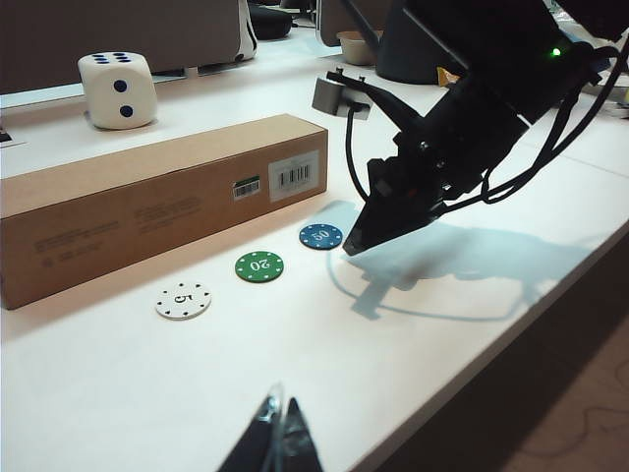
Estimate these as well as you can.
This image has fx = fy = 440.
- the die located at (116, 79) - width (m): 0.081
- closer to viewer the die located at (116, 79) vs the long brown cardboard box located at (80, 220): long brown cardboard box
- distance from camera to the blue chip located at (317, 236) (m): 0.391
